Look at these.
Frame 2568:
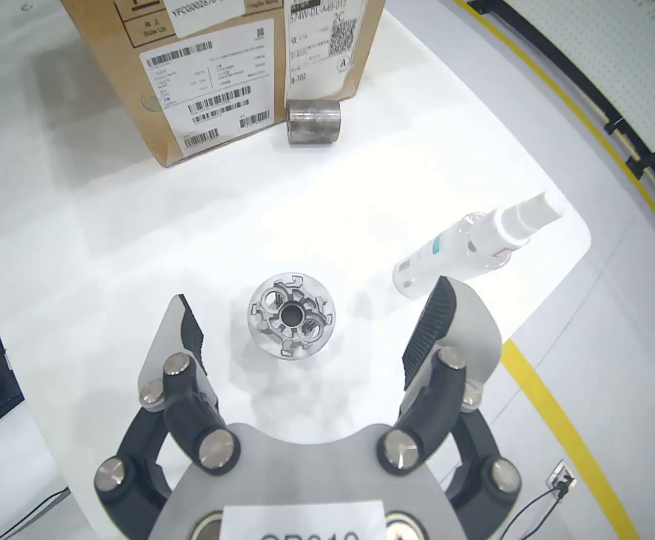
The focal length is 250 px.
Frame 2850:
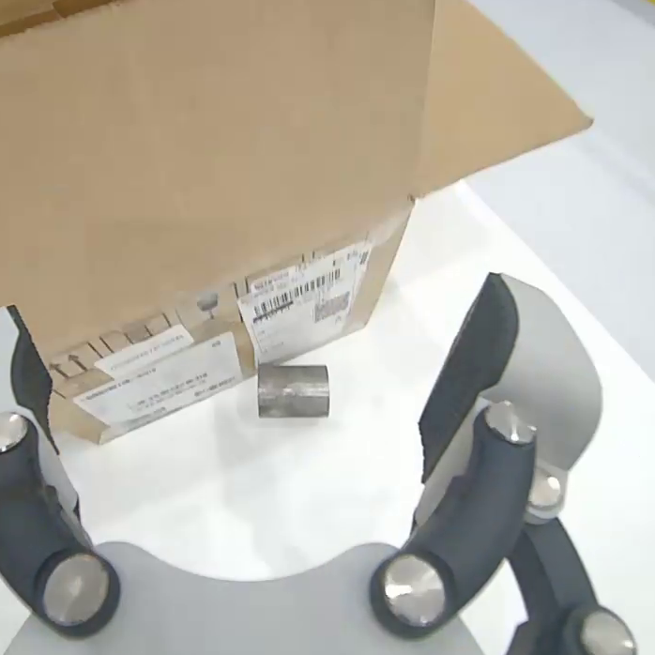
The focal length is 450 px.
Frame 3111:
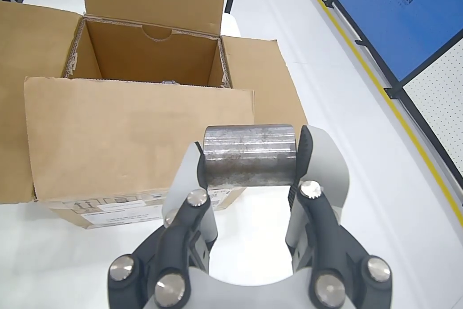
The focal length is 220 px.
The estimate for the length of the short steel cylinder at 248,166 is 5.0 cm.
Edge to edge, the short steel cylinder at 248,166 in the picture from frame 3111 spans 3.4 cm.
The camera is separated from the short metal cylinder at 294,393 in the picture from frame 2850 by 31.0 cm.
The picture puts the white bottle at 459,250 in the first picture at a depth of 15.4 cm.
